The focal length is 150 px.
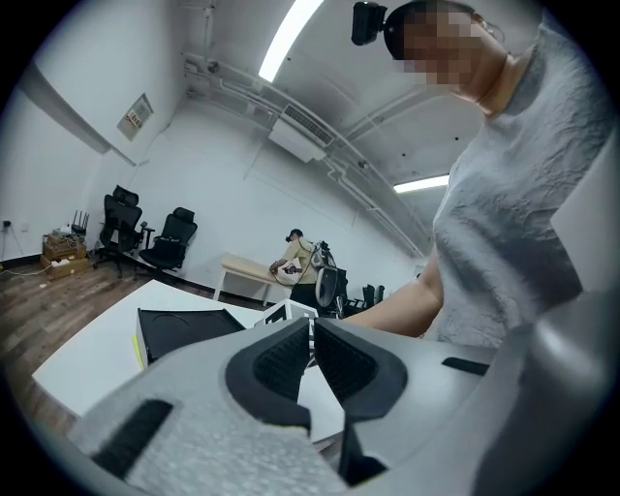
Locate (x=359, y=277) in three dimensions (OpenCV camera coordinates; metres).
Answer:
(1.238, 0.778, 3.586)

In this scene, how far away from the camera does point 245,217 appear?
220.4 cm

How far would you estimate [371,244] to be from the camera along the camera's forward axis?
369.5 cm

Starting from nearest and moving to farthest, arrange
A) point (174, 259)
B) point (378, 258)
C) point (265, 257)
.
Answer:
point (174, 259) → point (265, 257) → point (378, 258)

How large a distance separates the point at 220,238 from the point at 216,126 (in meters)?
1.86

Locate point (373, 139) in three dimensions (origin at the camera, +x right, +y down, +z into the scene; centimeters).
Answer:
(110.5, -190.9, 215.2)

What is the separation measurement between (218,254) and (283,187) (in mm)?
1556

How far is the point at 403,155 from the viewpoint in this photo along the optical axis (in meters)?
2.20

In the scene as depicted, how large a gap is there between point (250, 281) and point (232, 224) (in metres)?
1.00

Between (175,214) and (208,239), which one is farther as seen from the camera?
(208,239)

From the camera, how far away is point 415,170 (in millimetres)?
2422

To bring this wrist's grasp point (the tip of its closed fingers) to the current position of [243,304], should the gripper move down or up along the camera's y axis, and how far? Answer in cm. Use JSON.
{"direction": "down", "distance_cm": 90.1}

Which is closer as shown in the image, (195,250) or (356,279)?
(195,250)

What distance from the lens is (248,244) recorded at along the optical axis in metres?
2.27

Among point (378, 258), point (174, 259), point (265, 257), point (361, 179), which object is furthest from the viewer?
point (378, 258)

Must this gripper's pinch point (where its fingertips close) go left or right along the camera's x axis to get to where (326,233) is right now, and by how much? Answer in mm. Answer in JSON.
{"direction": "right", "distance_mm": 315}

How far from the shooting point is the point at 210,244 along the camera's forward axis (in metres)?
1.98

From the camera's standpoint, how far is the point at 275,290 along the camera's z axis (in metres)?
2.59

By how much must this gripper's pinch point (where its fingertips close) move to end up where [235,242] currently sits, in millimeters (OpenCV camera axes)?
(-1198, -123, 2057)

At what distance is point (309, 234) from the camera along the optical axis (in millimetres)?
2796

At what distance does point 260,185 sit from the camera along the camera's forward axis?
2256 millimetres

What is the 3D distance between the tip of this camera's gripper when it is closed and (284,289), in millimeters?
2722

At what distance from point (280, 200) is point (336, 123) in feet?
5.23

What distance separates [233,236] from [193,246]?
64.0 cm

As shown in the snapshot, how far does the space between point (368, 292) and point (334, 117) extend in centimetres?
367.0

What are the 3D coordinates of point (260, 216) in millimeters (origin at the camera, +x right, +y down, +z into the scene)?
(-843, -506, 2317)

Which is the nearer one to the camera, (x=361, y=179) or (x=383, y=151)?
(x=383, y=151)
